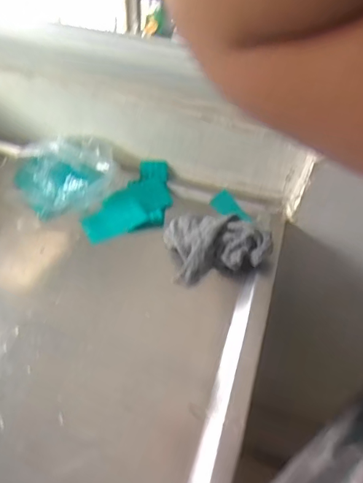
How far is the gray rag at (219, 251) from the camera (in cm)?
56.1
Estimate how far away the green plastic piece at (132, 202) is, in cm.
61.2
